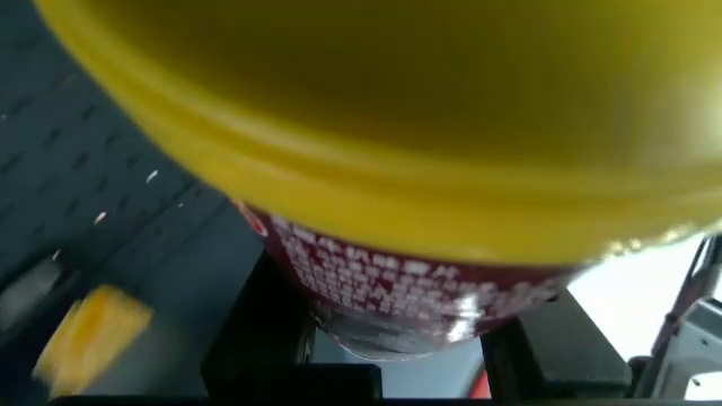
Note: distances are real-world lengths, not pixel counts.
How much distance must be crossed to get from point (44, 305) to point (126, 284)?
0.232 feet

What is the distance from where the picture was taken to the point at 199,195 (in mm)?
328

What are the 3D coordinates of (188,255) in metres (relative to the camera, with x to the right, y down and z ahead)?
(-0.161, 0.045, 0.347)

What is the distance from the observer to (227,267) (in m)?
0.34

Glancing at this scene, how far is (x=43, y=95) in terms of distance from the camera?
189 millimetres

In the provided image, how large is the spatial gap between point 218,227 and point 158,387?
0.475 ft

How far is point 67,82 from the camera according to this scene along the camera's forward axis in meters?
0.20

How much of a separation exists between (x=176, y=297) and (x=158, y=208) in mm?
85

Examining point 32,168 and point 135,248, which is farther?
point 135,248

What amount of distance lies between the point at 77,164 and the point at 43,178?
0.02 m

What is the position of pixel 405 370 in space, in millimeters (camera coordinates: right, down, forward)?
(37, 133, 301)

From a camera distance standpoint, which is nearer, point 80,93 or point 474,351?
point 80,93

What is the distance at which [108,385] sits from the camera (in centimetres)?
28.8

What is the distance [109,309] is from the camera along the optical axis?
10.38 inches

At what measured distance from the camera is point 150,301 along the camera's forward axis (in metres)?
0.32

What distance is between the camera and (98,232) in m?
0.26

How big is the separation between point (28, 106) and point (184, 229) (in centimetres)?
16.2

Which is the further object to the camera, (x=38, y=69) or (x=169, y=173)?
(x=169, y=173)

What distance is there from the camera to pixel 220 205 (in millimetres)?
364

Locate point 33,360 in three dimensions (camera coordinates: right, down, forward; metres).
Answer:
(-0.201, 0.094, 0.226)

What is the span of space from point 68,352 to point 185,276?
0.348 ft
